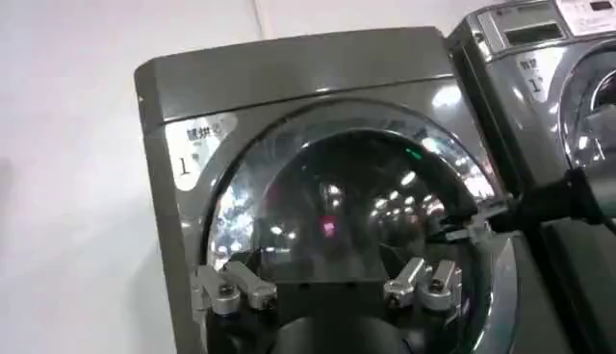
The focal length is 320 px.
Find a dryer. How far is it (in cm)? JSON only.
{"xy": [318, 154], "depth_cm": 53.6}
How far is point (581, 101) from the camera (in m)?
0.66
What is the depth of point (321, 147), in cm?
53.4
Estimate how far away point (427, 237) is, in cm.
54.9
